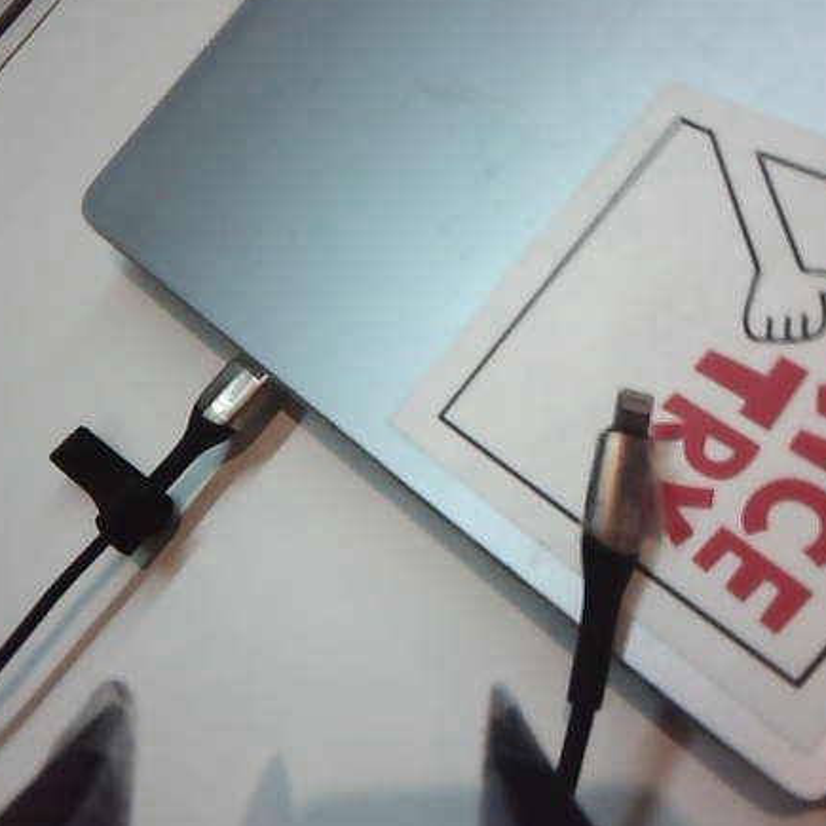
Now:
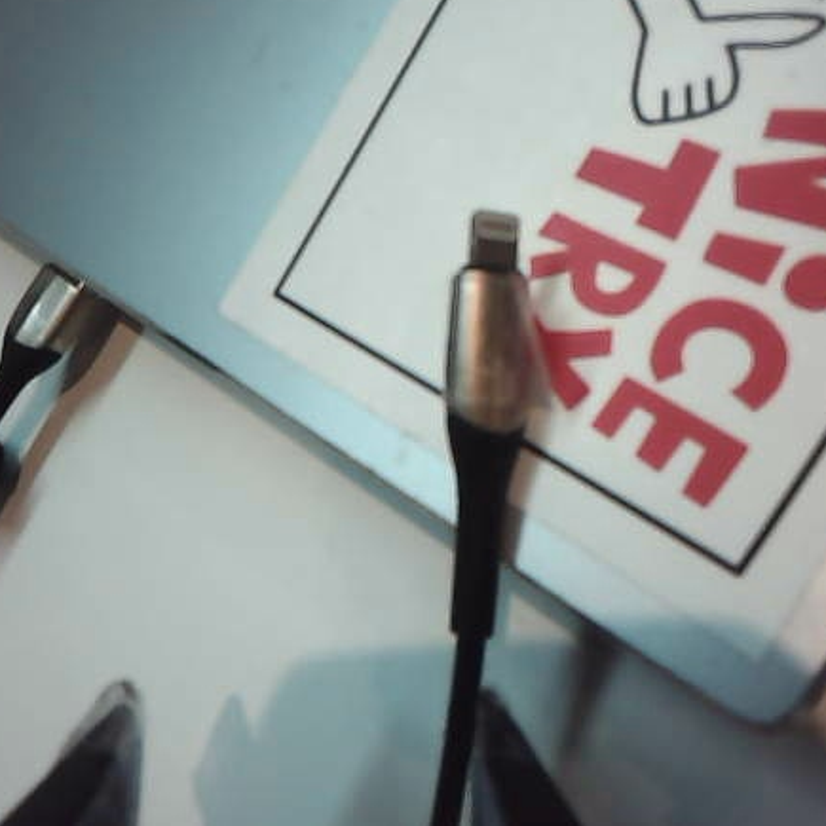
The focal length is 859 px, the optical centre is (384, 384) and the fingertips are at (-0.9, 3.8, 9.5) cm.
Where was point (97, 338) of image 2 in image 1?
[262, 421]
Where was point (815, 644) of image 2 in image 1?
out of view
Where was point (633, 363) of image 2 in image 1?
[728, 517]
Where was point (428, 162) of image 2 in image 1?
[576, 338]
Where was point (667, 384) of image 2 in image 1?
[754, 537]
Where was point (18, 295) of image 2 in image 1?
[203, 377]
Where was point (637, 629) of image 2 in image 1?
[713, 717]
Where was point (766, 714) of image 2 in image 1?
[809, 794]
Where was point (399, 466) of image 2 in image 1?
[533, 568]
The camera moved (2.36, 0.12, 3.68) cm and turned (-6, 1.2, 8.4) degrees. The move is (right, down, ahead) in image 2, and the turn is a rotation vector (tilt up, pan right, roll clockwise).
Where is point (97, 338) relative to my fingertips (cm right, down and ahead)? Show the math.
Match in image 1: (262, 421)
Lens distortion: small
Without the rotation = (262, 421) rotated by (6, -1.2, -8.4) degrees = (244, 350)
Parallax in x = 244 - 97 = 147 px
Pixels from centre = 244 - 384 = -140 px
Depth = (focal length * move right - pixels from centre * move ahead) / parallax = (859 * 2.36 - (-140) * 3.68) / 147 = (2027.24 - (-515.2)) / 147 = 2542.44 / 147 = 17.3 cm
Right of the camera = (x - centre x) * depth / focal length = (97 - 384) * 17.3 / 859 = -5.8 cm
Down from the camera = (y - centre y) * depth / focal length = (338 - 384) * 17.3 / 859 = -0.9 cm
Offset = (right, down, depth) - fingertips = (-5.8, -0.9, 17.3) - (-0.9, 3.8, 9.5) = (-4.9, -4.7, 7.8) cm
Between the fingers? no
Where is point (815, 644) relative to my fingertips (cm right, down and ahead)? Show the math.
Match in image 1: out of view, so can't triangulate
Depth by eye ≈ 8.6 cm
Right of the camera = (x - centre x) * depth / focal length = (815 - 384) * 8.6 / 859 = 4.3 cm
Down from the camera = (y - centre y) * depth / focal length = (644 - 384) * 8.6 / 859 = 2.6 cm
Offset = (right, down, depth) - fingertips = (4.3, 2.6, 8.6) - (-0.9, 3.8, 9.5) = (5.2, -1.2, -0.9) cm
Between the fingers? no
